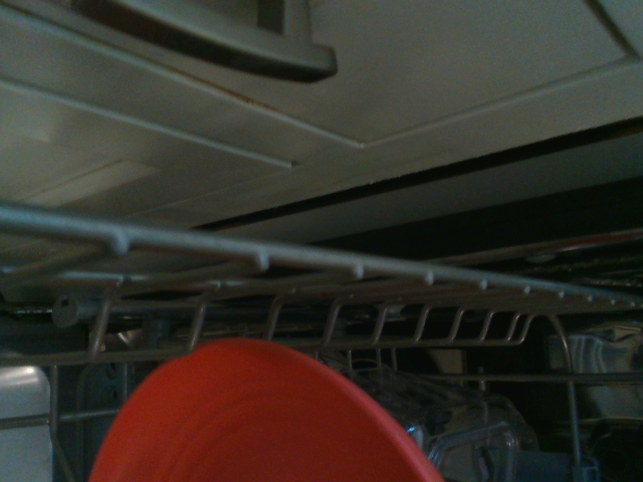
Query: which one closer to camera, pixel [386, 56] or pixel [501, 151]?
Result: pixel [386, 56]
Query: Which is the more distant of pixel [476, 172] and pixel [119, 139]?
Result: pixel [476, 172]
Query: Determine whether pixel [612, 122] is located at a distance greater than 47 centimetres from the camera. (Y/N)
Result: N
Query: Compute the depth of pixel [453, 118] in camera coordinates. I need it in centimetres.
Result: 28.1
Query: How far does the camera sit from pixel [386, 34], in centimetres?
Result: 20.3
Query: Distance between pixel [501, 151] and pixel [476, 172] please
I need it in centimetres.
Result: 2.4
Query: Compute the norm of the vector from pixel [386, 34] to pixel [386, 56]. I need it in centimetres.
Result: 1.5
